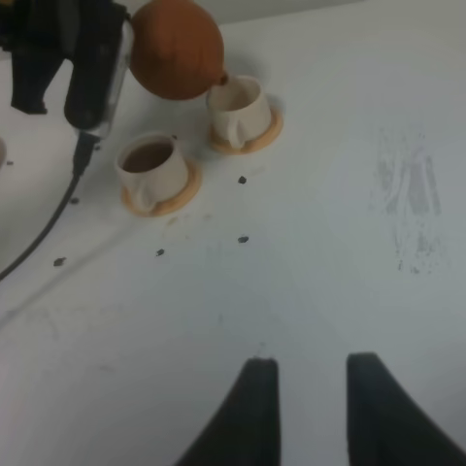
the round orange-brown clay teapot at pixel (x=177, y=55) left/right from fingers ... left 8.2 cm
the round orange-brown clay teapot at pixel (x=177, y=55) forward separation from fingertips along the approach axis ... 34.7 cm
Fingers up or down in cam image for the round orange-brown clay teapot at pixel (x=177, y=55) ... up
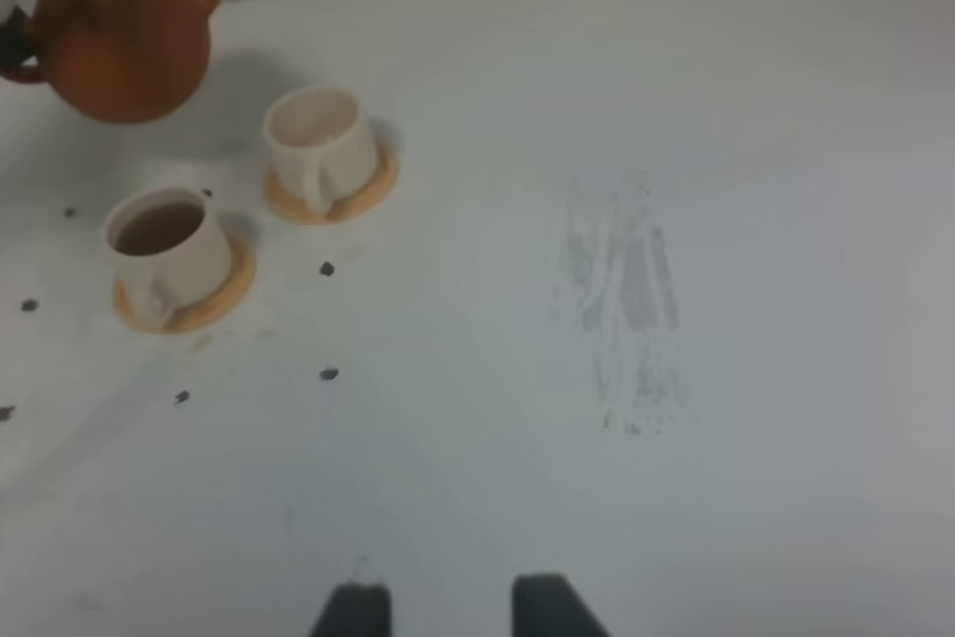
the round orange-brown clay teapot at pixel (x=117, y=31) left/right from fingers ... left 12.7 cm
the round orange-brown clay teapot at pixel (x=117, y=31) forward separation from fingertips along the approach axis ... 37.8 cm
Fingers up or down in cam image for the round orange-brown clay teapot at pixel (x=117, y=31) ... up
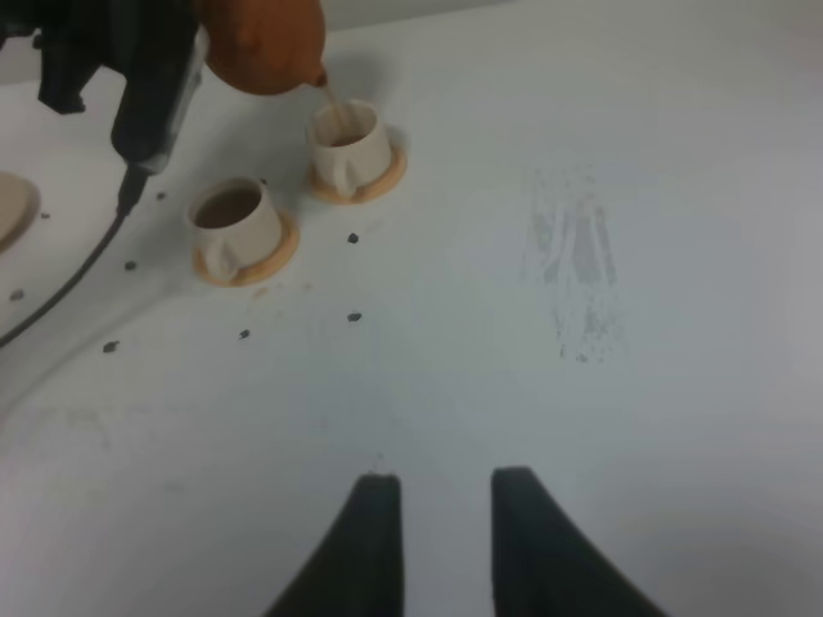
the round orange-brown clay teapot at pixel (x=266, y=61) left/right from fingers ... left 7.7 cm
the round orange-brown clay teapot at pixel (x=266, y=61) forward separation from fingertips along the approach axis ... 32.1 cm
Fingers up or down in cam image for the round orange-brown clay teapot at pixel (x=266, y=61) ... up
